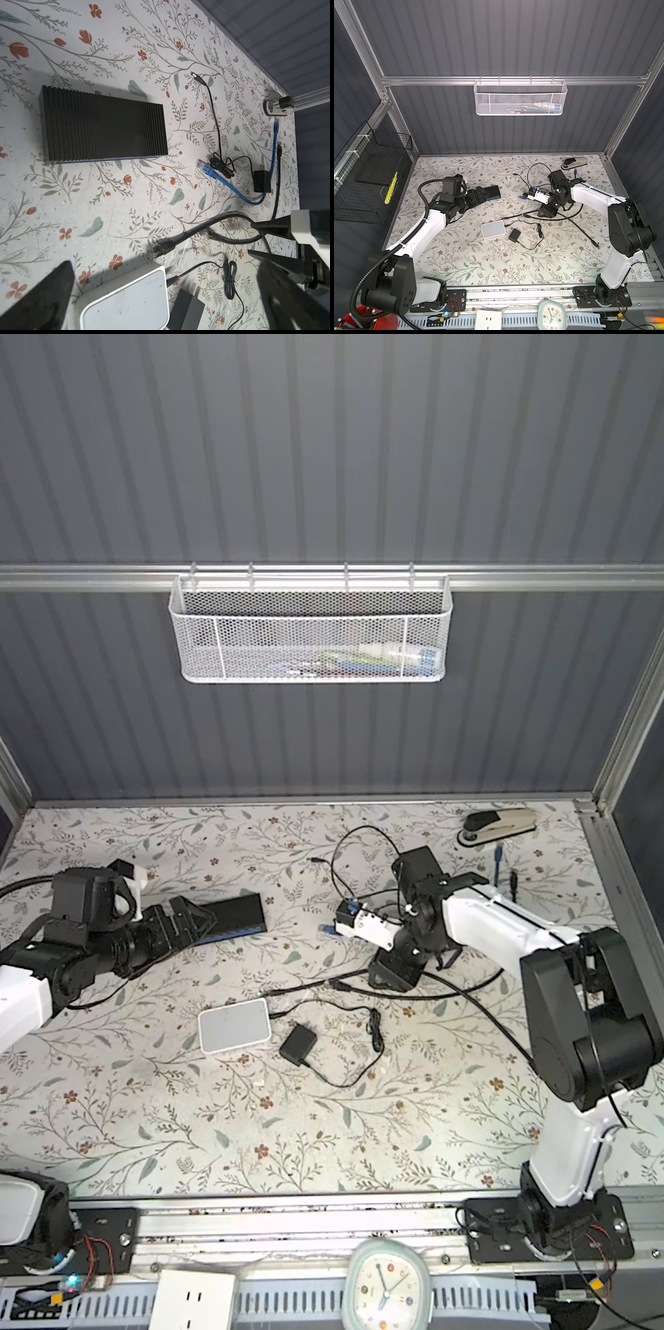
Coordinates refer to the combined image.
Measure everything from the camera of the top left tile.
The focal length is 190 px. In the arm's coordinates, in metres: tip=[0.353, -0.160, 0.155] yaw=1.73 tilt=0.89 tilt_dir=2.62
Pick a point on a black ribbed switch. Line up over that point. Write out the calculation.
Black ribbed switch: pixel (104, 128)
Spot straight below the gripper: (83, 234)
Gap right in the image ≈ 0.005 m
Gap up in the image ≈ 0.106 m
Image right, in the arm's axes = (cos(yaw), sin(yaw)) = (cos(1.73), sin(1.73)) = (-0.159, 0.987)
Image up, in the arm's axes = (-sin(yaw), cos(yaw)) = (-0.987, -0.159)
Move = gap right * image right + gap up * image up = 0.005 * (-0.159, 0.987) + 0.106 * (-0.987, -0.159) = (-0.105, -0.012) m
Target = tip + move = (0.353, -0.160) + (-0.105, -0.012) = (0.248, -0.172) m
Distance to move = sqrt((-0.105)^2 + (-0.012)^2) = 0.106 m
Lined up to begin with (within 0.02 m)? 0.106 >= 0.02, so no
